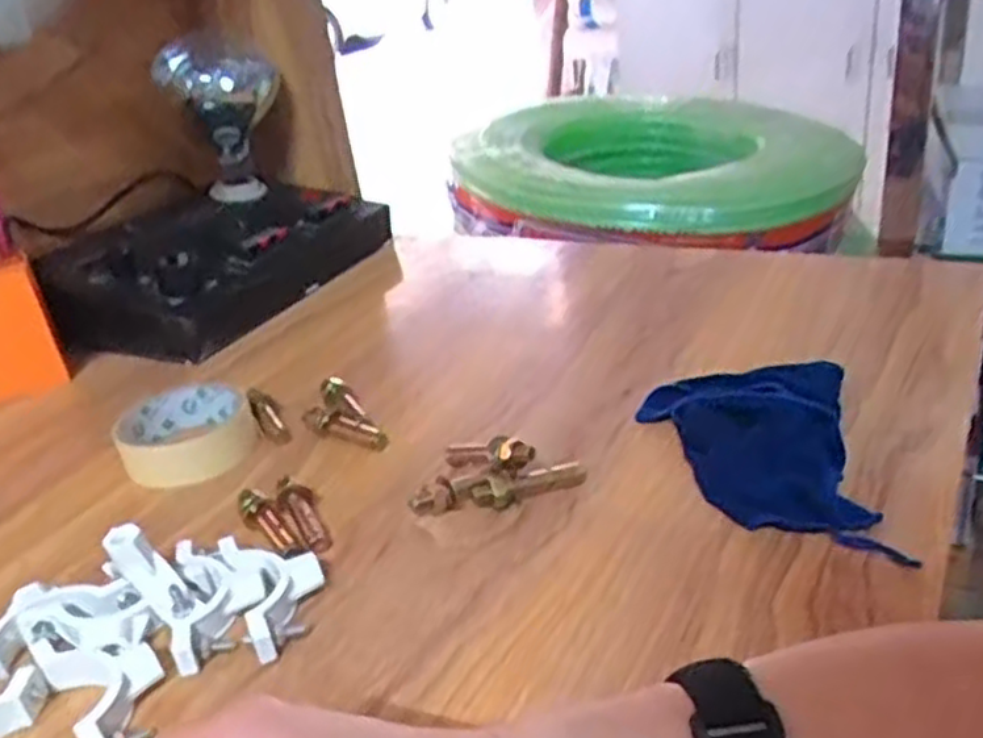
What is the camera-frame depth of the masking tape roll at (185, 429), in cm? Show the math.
Edge pixels: (121, 461), (251, 410)
True size parallel to the image plane ≈ 9.2 cm
Size in pixels = √((251 − 121)² + (461 − 410)²) = 140 px
Focal length ≈ 890 px
Depth = focal length × true size / size in pixels = 890 × 9.2 / 140 = 58.5 cm
